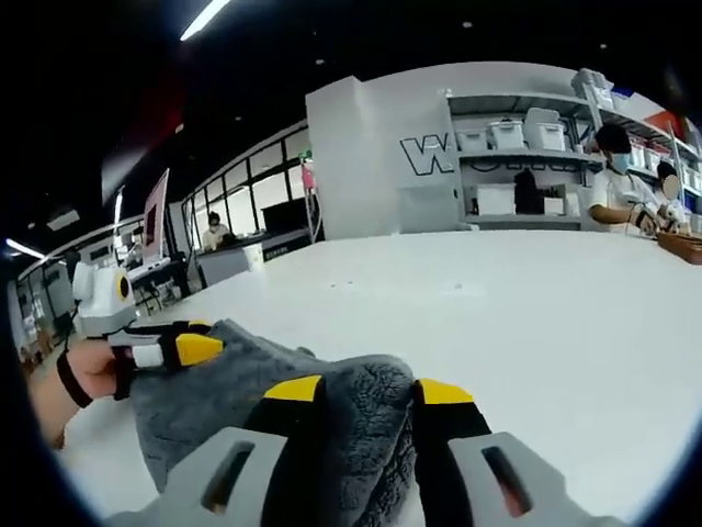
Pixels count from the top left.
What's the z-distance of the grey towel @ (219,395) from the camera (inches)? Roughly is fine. 5 inches.
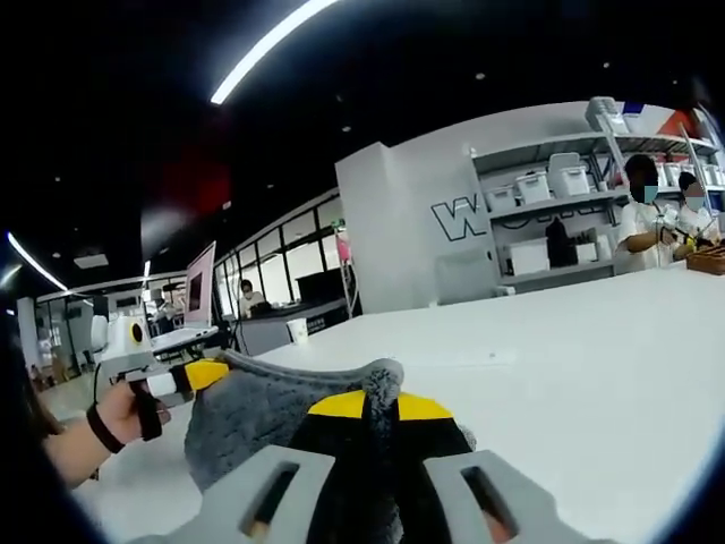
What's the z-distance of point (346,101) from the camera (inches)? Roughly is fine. 76 inches.
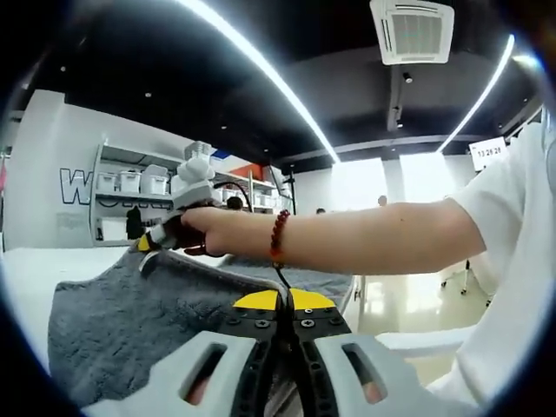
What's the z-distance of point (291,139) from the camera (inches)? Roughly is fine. 172 inches.
